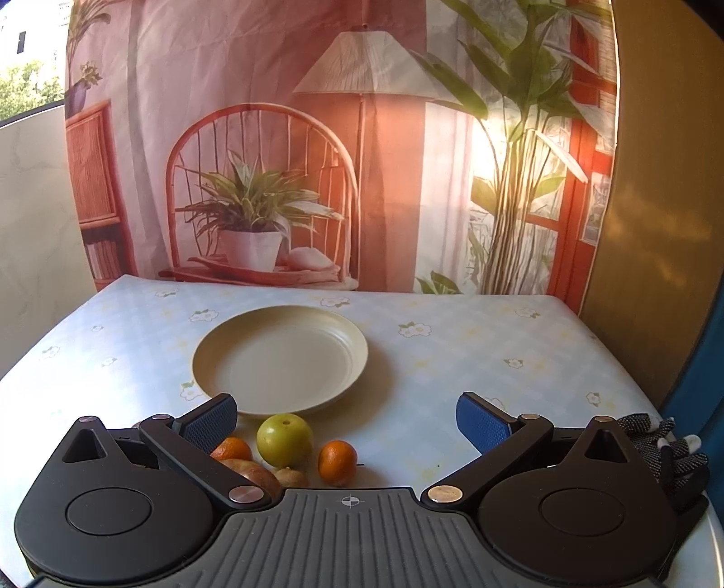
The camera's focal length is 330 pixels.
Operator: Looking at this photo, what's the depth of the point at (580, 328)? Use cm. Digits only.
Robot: 44.5
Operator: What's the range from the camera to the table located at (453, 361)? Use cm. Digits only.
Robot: 38.5
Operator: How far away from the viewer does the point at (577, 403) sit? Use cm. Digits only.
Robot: 30.7
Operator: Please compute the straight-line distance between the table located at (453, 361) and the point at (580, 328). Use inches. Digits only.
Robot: 10.1
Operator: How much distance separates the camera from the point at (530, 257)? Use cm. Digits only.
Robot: 58.5
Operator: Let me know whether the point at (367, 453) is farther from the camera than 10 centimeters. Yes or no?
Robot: Yes.
